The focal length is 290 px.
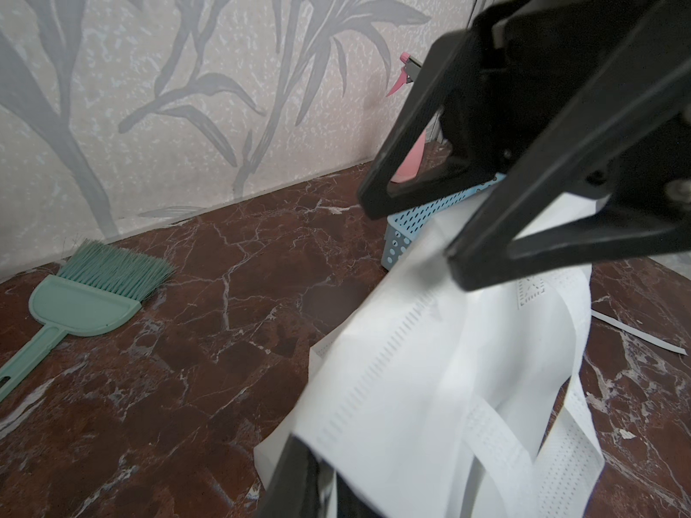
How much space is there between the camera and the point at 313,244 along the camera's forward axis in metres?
0.455

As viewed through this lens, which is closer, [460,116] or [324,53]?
[460,116]

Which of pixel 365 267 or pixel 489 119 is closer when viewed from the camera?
pixel 489 119

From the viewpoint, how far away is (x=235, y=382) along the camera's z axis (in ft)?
0.969

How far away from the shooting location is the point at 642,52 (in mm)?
71

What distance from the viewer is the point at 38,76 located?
0.288 meters

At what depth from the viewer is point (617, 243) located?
9.1cm

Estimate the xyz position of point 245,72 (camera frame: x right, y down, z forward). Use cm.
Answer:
(-15.3, -26.5, 42.8)

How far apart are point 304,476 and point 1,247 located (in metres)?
0.512

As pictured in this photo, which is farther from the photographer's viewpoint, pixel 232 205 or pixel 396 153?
pixel 232 205

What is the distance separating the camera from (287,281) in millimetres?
397

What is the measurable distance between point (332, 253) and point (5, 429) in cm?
37.8

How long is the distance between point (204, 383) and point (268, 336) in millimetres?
79

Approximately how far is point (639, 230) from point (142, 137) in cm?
49.2

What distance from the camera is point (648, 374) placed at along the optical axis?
0.393 metres

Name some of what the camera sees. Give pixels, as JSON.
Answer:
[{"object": "fabric", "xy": [432, 359]}]

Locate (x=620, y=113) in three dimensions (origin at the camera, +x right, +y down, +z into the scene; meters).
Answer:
(0.062, -0.031, 0.069)

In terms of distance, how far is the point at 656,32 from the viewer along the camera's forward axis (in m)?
0.070
